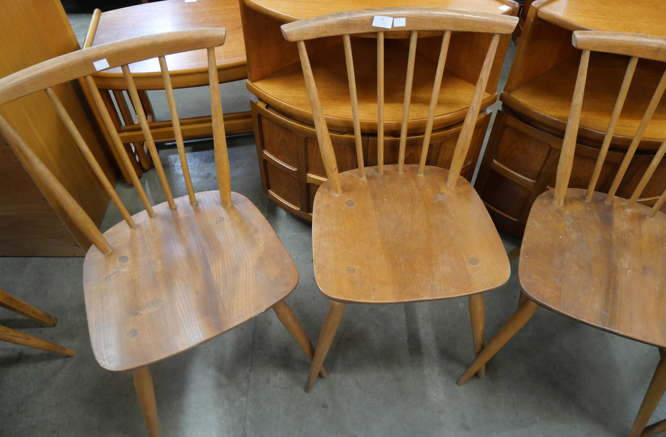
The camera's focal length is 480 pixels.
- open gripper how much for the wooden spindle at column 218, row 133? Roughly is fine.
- 2 centimeters.
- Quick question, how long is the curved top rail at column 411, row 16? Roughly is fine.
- 42 centimeters.
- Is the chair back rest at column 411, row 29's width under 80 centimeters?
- Yes.
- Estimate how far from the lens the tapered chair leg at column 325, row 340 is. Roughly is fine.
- 97 centimeters.
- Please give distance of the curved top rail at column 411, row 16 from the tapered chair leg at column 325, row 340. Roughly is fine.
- 64 centimeters.
